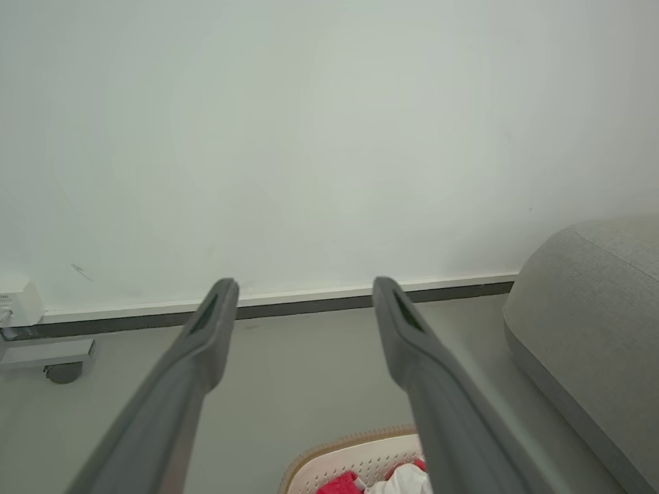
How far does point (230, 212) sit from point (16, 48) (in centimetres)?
42.3

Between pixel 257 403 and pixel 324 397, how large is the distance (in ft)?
0.42

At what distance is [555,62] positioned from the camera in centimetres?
68.7

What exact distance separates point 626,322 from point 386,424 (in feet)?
1.29

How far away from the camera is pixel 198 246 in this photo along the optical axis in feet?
2.27

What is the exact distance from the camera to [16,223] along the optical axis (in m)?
0.58

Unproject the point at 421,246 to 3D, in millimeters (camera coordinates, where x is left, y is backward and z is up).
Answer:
(-220, -833, 0)

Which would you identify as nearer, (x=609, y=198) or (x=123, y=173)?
(x=123, y=173)

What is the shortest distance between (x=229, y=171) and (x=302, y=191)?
15.1 centimetres

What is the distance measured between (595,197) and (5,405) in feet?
4.54

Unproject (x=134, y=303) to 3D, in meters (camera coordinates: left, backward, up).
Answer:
(0.444, -0.720, -0.129)

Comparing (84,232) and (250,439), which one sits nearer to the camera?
(250,439)

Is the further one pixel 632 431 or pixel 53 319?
pixel 53 319

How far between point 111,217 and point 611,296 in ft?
2.79

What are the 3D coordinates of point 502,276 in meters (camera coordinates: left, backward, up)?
(-0.462, -0.937, -0.081)

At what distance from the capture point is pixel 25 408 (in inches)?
21.50

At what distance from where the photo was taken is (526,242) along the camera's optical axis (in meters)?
0.91

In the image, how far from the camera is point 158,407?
0.205 ft

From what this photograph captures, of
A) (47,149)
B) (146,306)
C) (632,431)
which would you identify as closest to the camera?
(632,431)

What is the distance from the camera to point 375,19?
0.58 metres

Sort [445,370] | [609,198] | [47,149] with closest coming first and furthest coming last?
[445,370] → [47,149] → [609,198]

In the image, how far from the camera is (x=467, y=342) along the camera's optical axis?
802 millimetres

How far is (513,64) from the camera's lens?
0.67m
